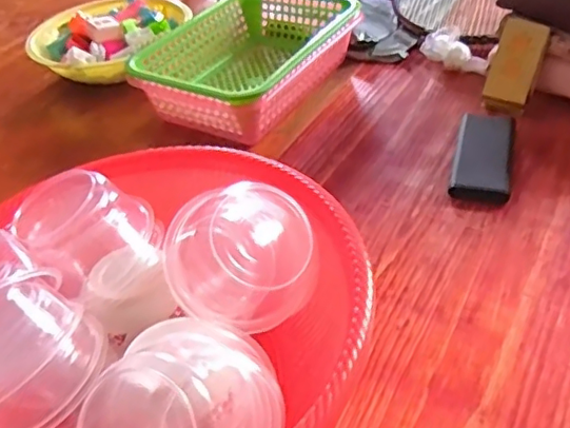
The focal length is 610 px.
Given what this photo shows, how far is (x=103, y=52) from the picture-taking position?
3.057ft

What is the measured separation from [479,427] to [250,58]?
0.656 metres

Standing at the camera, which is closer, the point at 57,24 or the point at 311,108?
the point at 311,108

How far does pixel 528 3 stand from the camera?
73.3 centimetres

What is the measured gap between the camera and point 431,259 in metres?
0.601

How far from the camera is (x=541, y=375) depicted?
0.495m

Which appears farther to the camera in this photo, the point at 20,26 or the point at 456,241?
the point at 20,26

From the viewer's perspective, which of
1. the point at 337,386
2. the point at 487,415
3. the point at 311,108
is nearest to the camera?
the point at 337,386

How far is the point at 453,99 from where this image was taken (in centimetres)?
81.5

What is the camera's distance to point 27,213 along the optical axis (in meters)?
0.520

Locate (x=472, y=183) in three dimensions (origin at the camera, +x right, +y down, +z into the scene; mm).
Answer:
(204, -33, 663)

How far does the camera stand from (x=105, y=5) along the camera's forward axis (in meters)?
1.012

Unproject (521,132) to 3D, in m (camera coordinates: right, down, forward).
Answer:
(0.284, -0.098, 0.730)

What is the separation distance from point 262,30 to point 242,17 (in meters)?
0.037

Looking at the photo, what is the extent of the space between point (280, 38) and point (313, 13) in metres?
0.063

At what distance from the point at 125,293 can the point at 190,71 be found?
472 mm

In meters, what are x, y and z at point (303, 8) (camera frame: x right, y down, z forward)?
(0.029, -0.316, 0.928)

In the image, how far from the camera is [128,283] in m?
0.499

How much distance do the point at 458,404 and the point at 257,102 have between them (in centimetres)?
40.5

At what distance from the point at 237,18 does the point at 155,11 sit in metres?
0.153

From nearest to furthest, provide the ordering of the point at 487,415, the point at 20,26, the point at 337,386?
the point at 337,386
the point at 487,415
the point at 20,26

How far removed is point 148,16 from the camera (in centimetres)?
98.6

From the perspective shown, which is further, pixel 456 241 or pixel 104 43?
pixel 104 43
